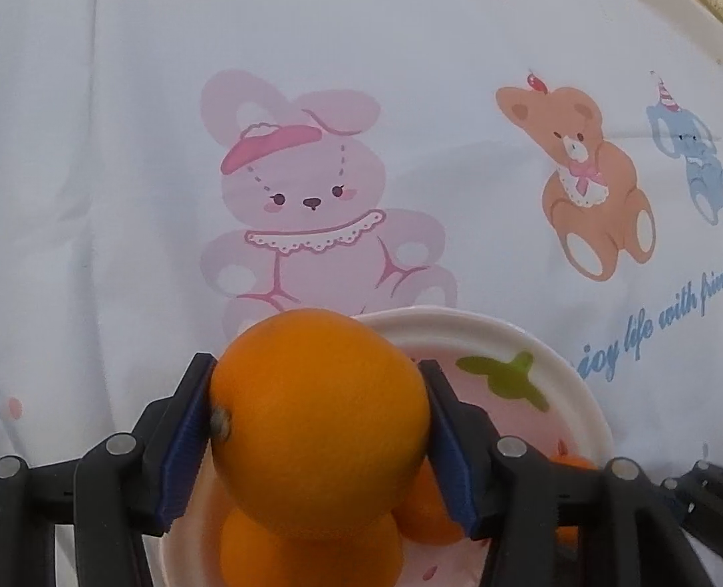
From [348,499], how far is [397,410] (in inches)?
0.92

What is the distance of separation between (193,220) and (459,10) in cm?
23.4

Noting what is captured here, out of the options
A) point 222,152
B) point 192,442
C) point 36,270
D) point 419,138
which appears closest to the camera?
point 192,442

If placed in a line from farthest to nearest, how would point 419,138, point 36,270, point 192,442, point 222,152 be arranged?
1. point 419,138
2. point 222,152
3. point 36,270
4. point 192,442

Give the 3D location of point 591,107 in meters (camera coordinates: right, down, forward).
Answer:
(0.168, -0.126, 0.235)

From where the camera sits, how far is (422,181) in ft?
0.64

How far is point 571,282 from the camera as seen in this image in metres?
0.20

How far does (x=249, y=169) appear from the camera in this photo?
18.0 cm

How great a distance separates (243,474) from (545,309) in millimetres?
160

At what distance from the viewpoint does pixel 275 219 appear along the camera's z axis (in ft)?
0.58

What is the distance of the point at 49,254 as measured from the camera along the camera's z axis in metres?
0.14

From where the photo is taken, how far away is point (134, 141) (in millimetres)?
165

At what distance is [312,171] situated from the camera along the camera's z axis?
186 mm

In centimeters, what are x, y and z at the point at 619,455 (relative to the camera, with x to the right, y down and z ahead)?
(14.1, 8.8, 17.6)

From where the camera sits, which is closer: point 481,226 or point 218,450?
point 218,450

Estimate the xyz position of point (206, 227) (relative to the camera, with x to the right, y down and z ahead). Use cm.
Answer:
(-6.7, -2.9, 16.8)

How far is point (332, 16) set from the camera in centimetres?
21.2

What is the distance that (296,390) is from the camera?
8.5 centimetres

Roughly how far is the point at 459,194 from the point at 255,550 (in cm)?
17.6

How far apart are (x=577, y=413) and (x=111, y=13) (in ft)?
1.11

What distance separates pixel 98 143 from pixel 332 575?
0.21 m

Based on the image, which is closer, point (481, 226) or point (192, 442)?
point (192, 442)

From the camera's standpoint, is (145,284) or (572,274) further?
(572,274)
